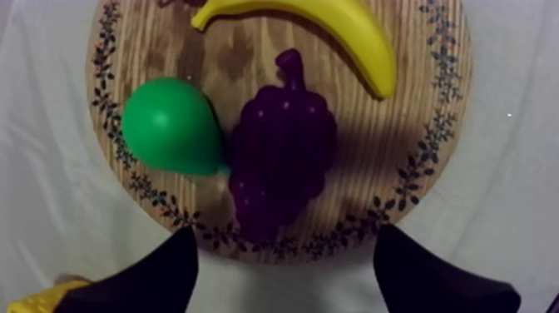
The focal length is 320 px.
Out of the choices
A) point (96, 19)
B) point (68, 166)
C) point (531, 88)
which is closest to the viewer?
point (531, 88)

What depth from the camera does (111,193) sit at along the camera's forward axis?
0.997 ft

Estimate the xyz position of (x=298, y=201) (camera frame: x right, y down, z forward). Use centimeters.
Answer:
(1.3, 3.0, 22.7)

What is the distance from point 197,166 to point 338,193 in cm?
11.0

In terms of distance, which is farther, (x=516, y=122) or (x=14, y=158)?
(x=14, y=158)

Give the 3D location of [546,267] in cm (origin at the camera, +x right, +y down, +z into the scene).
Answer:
(26.7, 10.8, 22.4)

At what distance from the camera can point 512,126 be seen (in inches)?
8.29

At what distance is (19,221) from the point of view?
363 millimetres

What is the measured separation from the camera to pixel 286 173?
0.216 meters

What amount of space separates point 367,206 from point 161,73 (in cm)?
20.6

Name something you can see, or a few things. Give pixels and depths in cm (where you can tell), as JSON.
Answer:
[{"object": "wooden board", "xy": [400, 125], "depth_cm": 22.8}, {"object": "banana", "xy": [333, 22], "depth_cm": 20.2}, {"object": "yellow basket", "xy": [34, 294]}]

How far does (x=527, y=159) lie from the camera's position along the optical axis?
0.212m

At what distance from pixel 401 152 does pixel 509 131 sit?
99 mm

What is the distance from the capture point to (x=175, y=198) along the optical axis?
27.7 centimetres

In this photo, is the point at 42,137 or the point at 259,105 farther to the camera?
the point at 42,137

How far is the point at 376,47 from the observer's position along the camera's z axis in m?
0.198

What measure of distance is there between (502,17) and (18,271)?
2.399ft

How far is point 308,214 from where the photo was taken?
0.259 m
